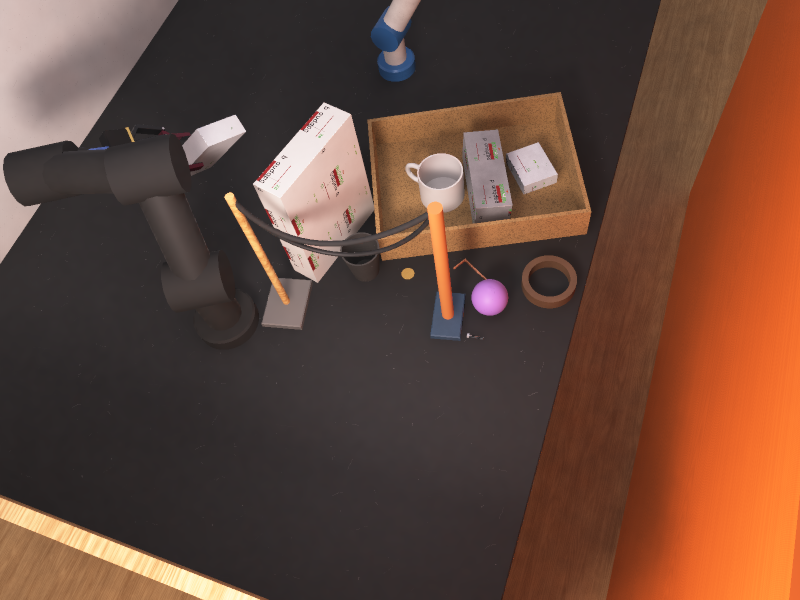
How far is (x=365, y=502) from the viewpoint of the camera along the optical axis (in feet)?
3.878

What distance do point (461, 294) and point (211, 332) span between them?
47.2 centimetres

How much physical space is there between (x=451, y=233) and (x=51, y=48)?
936 millimetres

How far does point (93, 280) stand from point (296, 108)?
1.904 feet

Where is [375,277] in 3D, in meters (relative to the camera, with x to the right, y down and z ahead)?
(-0.048, -0.044, 1.383)

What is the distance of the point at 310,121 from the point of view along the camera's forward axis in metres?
1.216

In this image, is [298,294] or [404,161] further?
[404,161]

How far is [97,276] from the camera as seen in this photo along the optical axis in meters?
1.461

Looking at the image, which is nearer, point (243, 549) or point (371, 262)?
point (243, 549)

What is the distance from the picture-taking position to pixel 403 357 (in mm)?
1297

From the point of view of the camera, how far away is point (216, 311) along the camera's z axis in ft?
4.155

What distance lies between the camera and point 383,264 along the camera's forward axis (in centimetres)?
139.6

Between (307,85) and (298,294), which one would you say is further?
(307,85)

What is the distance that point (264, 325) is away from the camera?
4.441 ft

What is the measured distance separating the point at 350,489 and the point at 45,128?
1.025 metres

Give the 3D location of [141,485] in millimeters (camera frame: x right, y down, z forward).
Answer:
(-451, 324, 1241)

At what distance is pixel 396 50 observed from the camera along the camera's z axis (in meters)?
1.560
